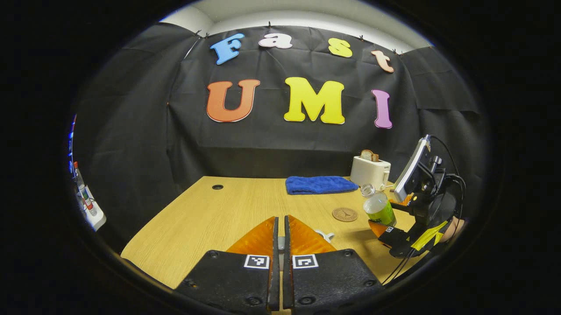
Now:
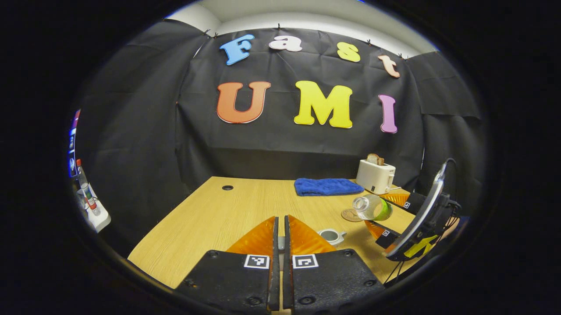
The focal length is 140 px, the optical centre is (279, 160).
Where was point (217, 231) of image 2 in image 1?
[203, 230]
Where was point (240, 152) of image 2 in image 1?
[230, 151]
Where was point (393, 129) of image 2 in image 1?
[388, 125]
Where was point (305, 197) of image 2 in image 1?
[295, 196]
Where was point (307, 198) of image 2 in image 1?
[298, 197]
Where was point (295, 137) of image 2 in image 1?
[286, 134]
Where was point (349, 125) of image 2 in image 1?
[342, 121]
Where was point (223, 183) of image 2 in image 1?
[213, 182]
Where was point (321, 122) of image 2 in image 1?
[312, 119]
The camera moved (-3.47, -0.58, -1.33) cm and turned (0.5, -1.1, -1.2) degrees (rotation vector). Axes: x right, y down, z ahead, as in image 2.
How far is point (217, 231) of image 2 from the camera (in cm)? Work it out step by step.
Match in image 1: (203, 230)
Lens distortion: too large to triangulate
Depth ≈ 30.3 cm
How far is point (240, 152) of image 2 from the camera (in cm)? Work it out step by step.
Match in image 1: (230, 151)
Lens distortion: small
With the camera's turn undone = (230, 151) rotated by (-0.5, 1.1, 1.2) degrees = (233, 151)
Shift in x = 233 − 240 = -7 px, too small to triangulate
Depth ≈ 71.8 cm
